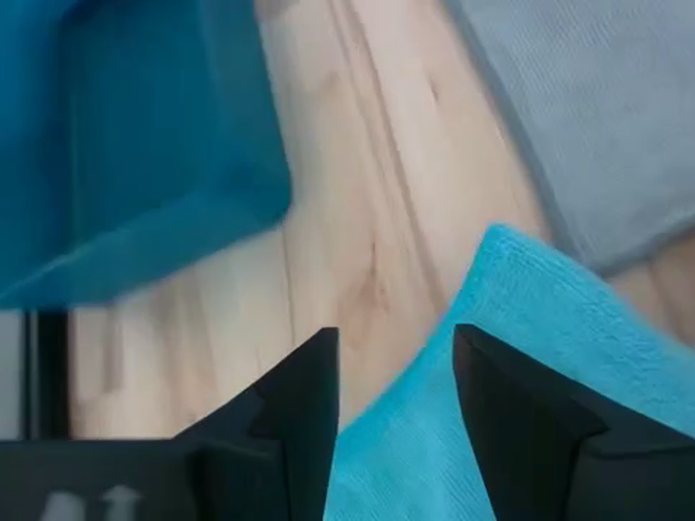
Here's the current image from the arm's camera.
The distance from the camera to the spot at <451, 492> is 17.3 cm.
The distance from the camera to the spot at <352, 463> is 18.9 cm.
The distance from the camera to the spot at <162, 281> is 28.0 cm.
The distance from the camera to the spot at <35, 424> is 28.2 cm.
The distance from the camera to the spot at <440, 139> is 21.9 cm.
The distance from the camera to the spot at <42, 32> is 36.0 cm.
